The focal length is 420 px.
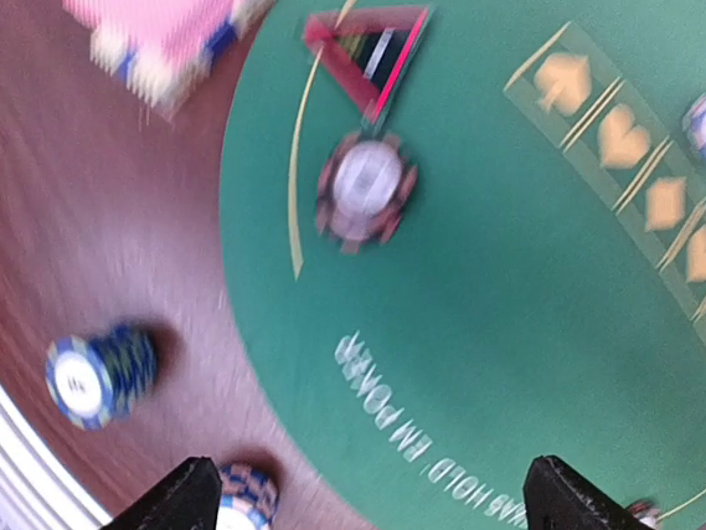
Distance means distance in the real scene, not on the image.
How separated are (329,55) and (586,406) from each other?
0.222 metres

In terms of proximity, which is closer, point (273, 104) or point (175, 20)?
point (175, 20)

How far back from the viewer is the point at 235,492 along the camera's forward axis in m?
0.170

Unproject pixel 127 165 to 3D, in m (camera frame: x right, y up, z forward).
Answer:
(-0.118, 0.051, 0.195)

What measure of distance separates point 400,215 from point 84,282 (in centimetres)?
16.9

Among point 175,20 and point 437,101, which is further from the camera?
point 437,101

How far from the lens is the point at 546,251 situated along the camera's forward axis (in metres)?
0.192

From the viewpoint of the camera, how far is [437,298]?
193 millimetres

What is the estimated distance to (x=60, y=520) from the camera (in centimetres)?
19.9

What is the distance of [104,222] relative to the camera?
7.70 inches

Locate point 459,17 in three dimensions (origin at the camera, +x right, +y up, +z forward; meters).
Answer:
(0.055, 0.129, 0.189)

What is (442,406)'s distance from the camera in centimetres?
19.4

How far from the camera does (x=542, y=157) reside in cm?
19.0

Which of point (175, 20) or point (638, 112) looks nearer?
point (175, 20)

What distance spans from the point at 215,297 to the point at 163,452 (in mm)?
94

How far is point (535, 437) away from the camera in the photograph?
19.4 cm

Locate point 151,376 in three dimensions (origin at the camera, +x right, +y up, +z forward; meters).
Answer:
(-0.101, -0.056, 0.190)

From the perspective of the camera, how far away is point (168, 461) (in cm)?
19.8

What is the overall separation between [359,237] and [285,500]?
14.3 cm

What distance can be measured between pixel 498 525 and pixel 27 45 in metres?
0.414

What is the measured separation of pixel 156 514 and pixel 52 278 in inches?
7.40
